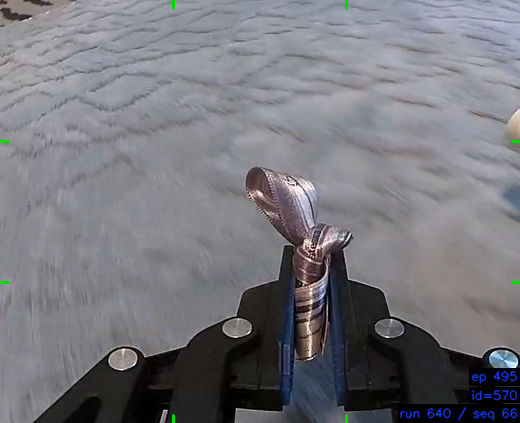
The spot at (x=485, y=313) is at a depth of 13.9 cm.
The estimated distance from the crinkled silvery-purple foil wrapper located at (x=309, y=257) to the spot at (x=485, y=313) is 9.7 cm.
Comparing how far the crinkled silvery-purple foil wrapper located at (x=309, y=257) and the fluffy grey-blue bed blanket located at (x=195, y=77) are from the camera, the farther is the fluffy grey-blue bed blanket.
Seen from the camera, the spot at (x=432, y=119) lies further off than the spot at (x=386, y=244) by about 5.8 cm.
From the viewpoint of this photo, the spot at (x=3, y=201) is 21.1 cm away.
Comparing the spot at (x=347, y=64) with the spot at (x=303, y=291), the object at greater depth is the spot at (x=347, y=64).
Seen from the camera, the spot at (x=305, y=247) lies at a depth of 10.9 cm.
